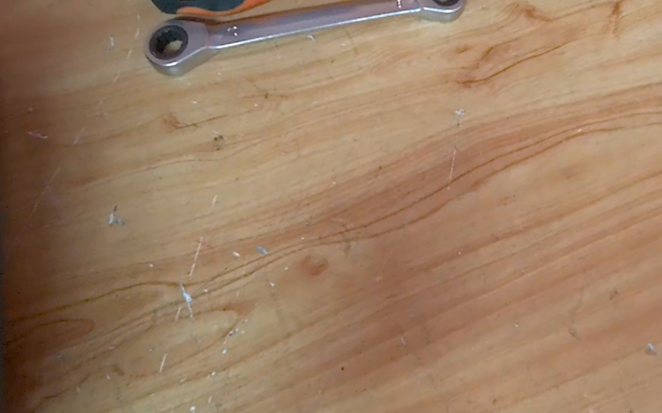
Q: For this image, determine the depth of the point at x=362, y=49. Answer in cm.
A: About 22.8 cm
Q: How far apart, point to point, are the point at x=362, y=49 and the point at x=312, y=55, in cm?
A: About 2.2 cm
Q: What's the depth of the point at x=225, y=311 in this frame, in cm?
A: About 20.3 cm
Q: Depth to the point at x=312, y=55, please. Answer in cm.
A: About 23.0 cm
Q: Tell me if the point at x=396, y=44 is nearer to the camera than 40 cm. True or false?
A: True
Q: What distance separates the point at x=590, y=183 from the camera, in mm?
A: About 196 mm
